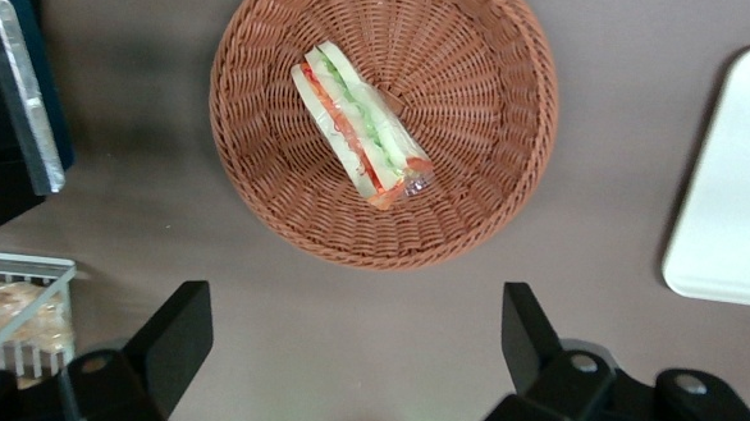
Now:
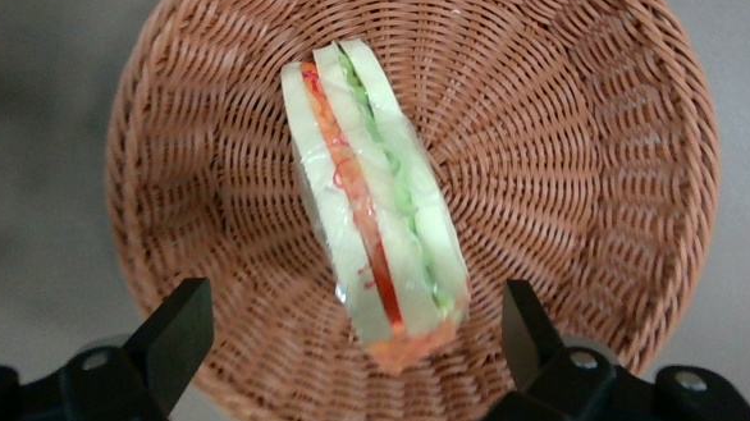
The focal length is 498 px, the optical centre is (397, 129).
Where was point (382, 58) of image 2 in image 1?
[345, 45]
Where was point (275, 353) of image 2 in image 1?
[340, 225]
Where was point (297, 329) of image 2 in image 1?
[349, 210]
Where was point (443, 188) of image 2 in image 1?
[404, 109]
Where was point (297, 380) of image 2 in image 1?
[356, 235]
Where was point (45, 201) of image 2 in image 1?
[188, 179]
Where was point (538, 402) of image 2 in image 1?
on the gripper
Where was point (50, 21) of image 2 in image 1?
[152, 79]
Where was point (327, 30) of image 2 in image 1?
[309, 38]
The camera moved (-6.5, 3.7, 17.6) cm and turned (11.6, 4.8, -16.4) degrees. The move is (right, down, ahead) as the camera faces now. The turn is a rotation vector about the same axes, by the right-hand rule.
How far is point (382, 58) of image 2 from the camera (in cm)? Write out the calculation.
Same point in image 1: (345, 45)
Lens distortion: small
Corrected for the turn = (345, 45) rotated by (-11.6, -4.8, 16.4) degrees = (316, 128)
Disparity in y = 128 − 58 = 70 px
Pixels from centre = 128 − 129 = -1 px
Depth = (focal length × move down − pixels from centre × move ahead) / disparity = (498 × 3.7 − (-1) × 17.6) / 70 = (1842.6 − (-17.6)) / 70 = 1860.2 / 70 = 26.6 cm
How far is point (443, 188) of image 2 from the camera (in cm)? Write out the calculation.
Same point in image 1: (404, 109)
Lens distortion: small
Corrected for the turn = (404, 109) rotated by (-11.6, -4.8, 16.4) degrees = (353, 206)
Disparity in x = 353 − 443 = -90 px
Pixels from centre = 353 − 397 = -44 px
Depth = (focal length × move right − pixels from centre × move ahead) / disparity = (498 × (-6.5) − (-44) × 17.6) / (-90) = (-3237 − (-774.4)) / (-90) = -2462.6 / (-90) = 27.4 cm
